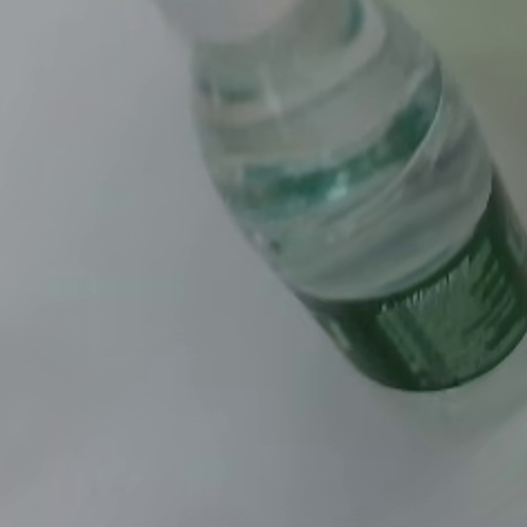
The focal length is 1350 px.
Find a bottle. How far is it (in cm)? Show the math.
Pixel: (362, 213)
Edge pixels: (224, 201), (441, 67)
Apparent span = sqrt((441 - 224)^2 + (201 - 67)^2) = 255 px
Physical span ≈ 5.6 cm
Depth = focal length * physical span / apparent span = 1350 * 5.6 / 255 = 29.6 cm
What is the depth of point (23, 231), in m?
0.472
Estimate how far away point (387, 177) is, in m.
0.289
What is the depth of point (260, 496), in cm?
38.7
